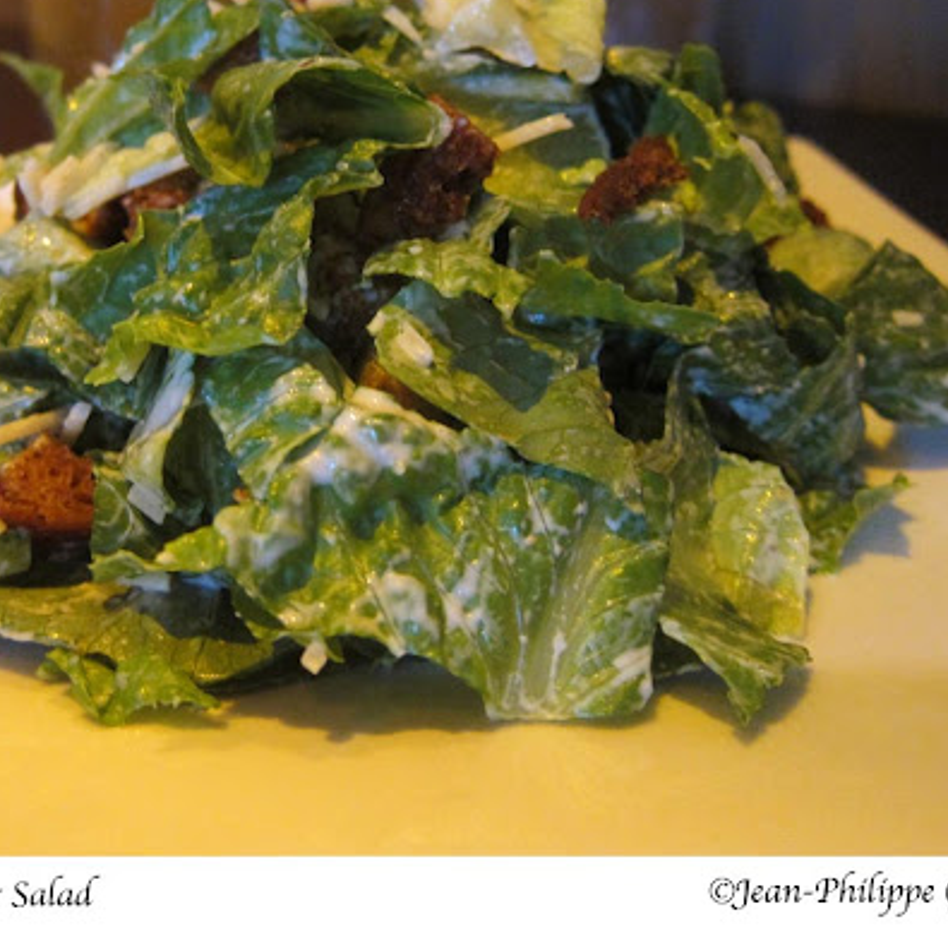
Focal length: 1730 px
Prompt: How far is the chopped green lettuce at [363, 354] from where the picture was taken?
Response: The distance between the camera and the chopped green lettuce at [363, 354] comes out to 26.9 cm.

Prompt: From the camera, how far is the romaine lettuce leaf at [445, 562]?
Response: The z-distance from the camera to the romaine lettuce leaf at [445, 562] is 25.1 cm.

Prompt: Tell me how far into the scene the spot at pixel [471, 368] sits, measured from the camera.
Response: Along the camera's viewing axis, the spot at pixel [471, 368] is 26.0 cm out.

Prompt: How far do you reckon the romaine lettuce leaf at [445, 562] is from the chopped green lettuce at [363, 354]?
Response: As the crow flies, the romaine lettuce leaf at [445, 562] to the chopped green lettuce at [363, 354] is 3.7 cm.

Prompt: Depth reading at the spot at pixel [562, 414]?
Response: The spot at pixel [562, 414] sits 25.4 cm from the camera.

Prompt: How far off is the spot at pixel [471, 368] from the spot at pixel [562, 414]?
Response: Straight-line distance, the spot at pixel [562, 414] to the spot at pixel [471, 368]: 1.6 cm.

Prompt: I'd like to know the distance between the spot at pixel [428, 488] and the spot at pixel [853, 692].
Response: Between the spot at pixel [428, 488] and the spot at pixel [853, 692], the distance is 6.8 cm.

